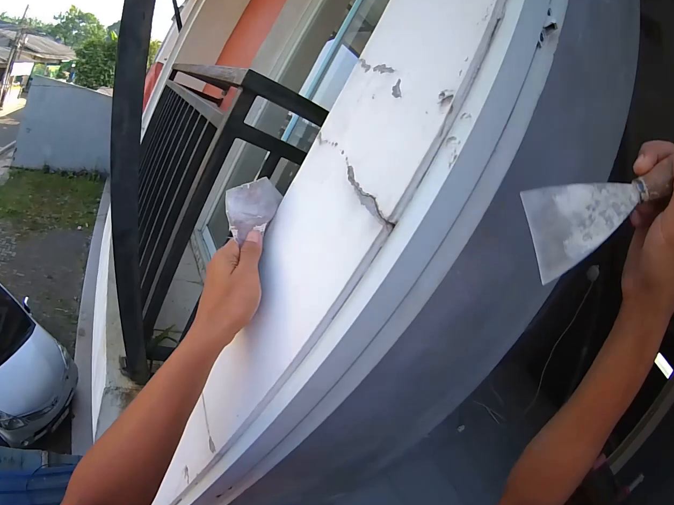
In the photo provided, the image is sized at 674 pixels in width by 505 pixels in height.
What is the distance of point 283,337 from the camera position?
32.2 centimetres

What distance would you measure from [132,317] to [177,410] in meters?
0.537

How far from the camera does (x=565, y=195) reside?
0.651 ft

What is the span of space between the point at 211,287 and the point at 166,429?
152mm

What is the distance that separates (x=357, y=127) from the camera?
31.3 centimetres

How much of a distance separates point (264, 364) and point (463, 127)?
294 mm

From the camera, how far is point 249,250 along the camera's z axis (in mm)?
352

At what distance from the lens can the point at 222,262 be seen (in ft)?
1.077

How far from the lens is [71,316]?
16.057 feet

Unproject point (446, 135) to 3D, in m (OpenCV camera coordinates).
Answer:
(0.091, -0.090, 0.242)

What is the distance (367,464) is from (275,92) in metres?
0.885

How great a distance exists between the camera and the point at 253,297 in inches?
12.57

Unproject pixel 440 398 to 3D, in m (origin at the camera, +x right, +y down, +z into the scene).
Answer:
(0.227, 0.292, 0.613)

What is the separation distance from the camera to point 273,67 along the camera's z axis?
5.330 feet

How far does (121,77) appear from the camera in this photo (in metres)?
0.414

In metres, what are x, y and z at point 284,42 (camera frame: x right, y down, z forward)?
(-0.233, -1.190, 1.598)
